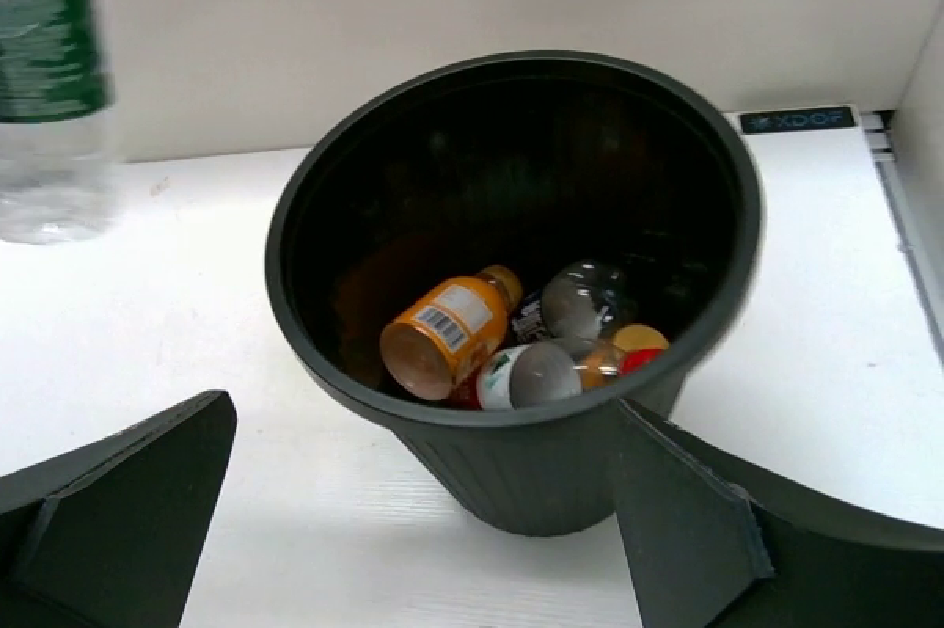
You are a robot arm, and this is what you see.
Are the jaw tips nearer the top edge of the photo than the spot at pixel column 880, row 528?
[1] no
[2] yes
[2] yes
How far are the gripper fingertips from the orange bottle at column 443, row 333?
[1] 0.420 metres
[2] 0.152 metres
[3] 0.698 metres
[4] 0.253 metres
[4] 0.253 metres
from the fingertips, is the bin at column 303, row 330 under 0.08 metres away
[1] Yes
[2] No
[2] No
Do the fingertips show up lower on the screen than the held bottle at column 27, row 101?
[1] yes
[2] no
[1] yes
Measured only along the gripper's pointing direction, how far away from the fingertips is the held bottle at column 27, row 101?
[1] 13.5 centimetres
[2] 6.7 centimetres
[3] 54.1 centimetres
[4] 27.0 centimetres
[1] 13.5 centimetres
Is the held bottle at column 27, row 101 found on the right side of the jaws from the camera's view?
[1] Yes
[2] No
[2] No
